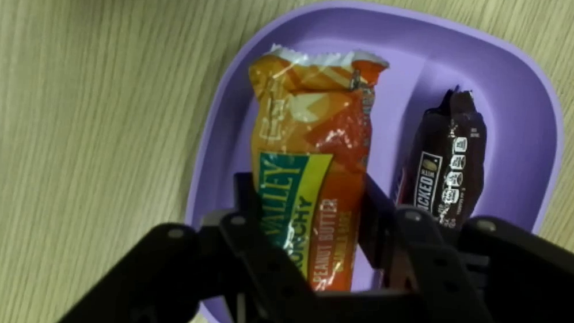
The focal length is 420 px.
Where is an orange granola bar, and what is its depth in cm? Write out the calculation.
Location: (307, 124)
Edges: (251, 155), (363, 174)
Size in the image = √((363 − 251)² + (174 − 155)²) = 114 px
Physical size ≈ 3.9 cm
Depth = focal length × physical size ÷ size in the image = 420 × 3.9 ÷ 114 = 14.4 cm
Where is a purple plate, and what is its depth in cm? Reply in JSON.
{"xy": [523, 124], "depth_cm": 22.5}
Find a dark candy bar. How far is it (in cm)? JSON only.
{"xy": [451, 164], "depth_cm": 20.4}
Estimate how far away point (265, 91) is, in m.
0.144
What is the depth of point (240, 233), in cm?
11.7
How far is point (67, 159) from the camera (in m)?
0.220
